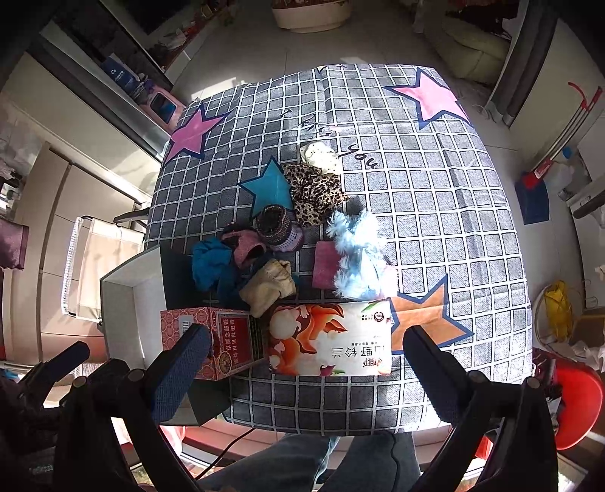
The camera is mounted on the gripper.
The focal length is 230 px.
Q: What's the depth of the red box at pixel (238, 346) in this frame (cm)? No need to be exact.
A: Around 26cm.
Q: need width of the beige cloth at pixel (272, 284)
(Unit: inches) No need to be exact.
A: Around 2in.
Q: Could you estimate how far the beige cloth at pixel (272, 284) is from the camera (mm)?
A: Around 294mm.
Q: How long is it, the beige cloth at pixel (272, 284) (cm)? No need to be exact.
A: Around 8cm.
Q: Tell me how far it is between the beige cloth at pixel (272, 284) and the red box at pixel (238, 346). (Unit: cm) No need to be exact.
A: Around 9cm.
